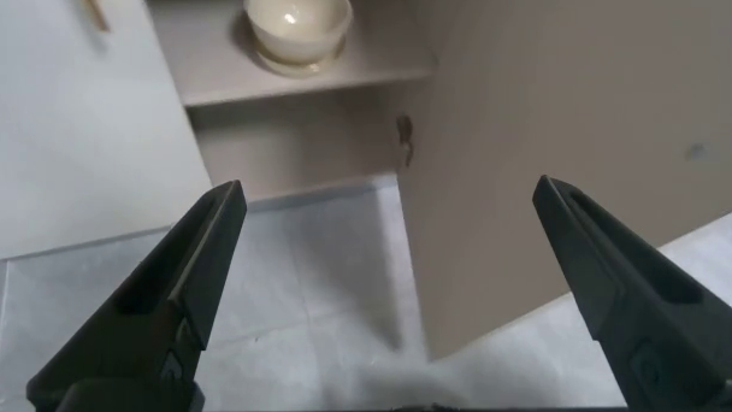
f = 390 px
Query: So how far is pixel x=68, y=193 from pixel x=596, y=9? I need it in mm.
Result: 716 mm
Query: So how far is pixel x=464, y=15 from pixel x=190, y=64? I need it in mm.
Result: 380 mm
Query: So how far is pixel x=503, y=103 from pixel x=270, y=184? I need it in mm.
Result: 487 mm
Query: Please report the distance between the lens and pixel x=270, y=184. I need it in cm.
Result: 79.4 cm
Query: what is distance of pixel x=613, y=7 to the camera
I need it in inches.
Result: 13.0 in
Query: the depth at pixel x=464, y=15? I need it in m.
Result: 0.515 m
